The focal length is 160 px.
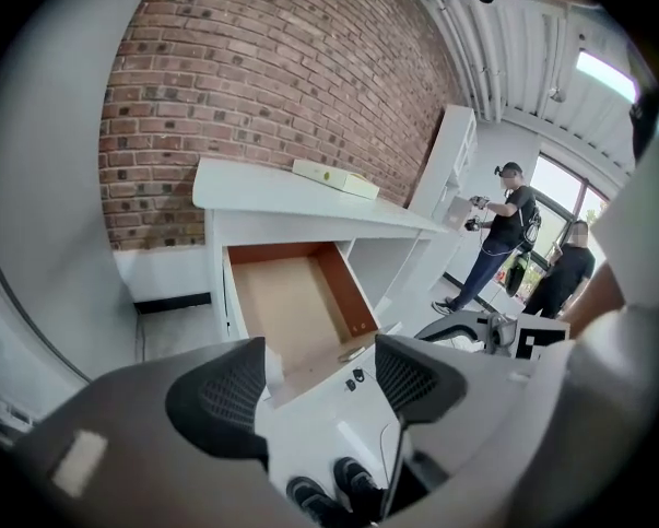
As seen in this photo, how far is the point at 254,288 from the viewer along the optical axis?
0.375 m

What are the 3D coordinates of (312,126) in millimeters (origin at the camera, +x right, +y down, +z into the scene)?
(-81, -673, 664)

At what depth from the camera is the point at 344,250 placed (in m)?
0.450

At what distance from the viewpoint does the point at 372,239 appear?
94.2 cm

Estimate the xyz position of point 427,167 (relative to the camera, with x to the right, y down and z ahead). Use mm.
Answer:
(986, -955, 1379)

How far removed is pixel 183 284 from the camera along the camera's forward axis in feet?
2.188

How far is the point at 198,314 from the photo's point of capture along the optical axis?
74.2 cm

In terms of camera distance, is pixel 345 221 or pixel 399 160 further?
pixel 399 160

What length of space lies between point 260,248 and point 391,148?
1.269m

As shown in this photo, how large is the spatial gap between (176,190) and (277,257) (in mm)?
542

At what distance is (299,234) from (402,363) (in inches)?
11.14

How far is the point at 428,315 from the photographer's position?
1.475 meters

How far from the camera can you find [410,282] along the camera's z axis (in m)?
1.677

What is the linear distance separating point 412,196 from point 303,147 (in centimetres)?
145.7

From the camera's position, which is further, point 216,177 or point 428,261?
point 428,261

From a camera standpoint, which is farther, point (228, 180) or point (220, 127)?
point (220, 127)

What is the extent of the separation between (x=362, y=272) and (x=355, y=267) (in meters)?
0.060

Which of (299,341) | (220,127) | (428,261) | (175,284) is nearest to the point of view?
(299,341)

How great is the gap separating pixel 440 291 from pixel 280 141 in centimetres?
246.5

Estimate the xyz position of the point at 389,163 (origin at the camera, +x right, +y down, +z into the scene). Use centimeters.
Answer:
(48.2, -79.9, 115.8)

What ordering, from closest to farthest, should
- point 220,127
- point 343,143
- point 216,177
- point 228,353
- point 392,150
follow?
point 228,353 → point 216,177 → point 220,127 → point 343,143 → point 392,150

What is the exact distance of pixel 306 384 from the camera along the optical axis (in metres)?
0.219

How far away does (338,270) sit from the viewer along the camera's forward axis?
1.523ft
